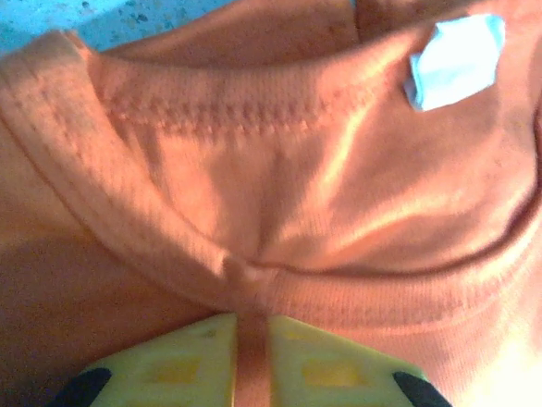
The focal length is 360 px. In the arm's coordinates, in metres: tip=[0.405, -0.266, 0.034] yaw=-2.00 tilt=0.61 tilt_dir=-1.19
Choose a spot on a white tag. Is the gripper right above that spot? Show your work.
White tag: pixel (457, 59)
Going straight down, the gripper lands at: (250, 334)
Gap right in the image ≈ 0.038 m
Gap up in the image ≈ 0.067 m
Image right, in the arm's axes = (cos(yaw), sin(yaw)) = (cos(-2.00), sin(-2.00)) = (-0.416, -0.909)
Image up, in the arm's axes = (-sin(yaw), cos(yaw)) = (0.909, -0.416)
Move = gap right * image right + gap up * image up = 0.038 * (-0.416, -0.909) + 0.067 * (0.909, -0.416) = (0.045, -0.062) m
Goal = tip + move = (0.405, -0.266) + (0.045, -0.062) = (0.450, -0.328) m
Distance to move = sqrt(0.045^2 + (-0.062)^2) = 0.077 m
Lined up (within 0.02 m)? 0.077 >= 0.02, so no
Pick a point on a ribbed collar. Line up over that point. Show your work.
Ribbed collar: pixel (126, 226)
Going straight down, the gripper lands at: (250, 334)
Gap right in the image ≈ -0.032 m
Gap up in the image ≈ 0.031 m
Image right, in the arm's axes = (cos(yaw), sin(yaw)) = (cos(-2.00), sin(-2.00)) = (-0.416, -0.909)
Image up, in the arm's axes = (-sin(yaw), cos(yaw)) = (0.909, -0.416)
Move = gap right * image right + gap up * image up = -0.032 * (-0.416, -0.909) + 0.031 * (0.909, -0.416) = (0.041, 0.016) m
Goal = tip + move = (0.405, -0.266) + (0.041, 0.016) = (0.446, -0.250) m
Distance to move = sqrt(0.041^2 + 0.016^2) = 0.044 m
Lined up to begin with (within 0.02 m)? 0.044 >= 0.02, so no
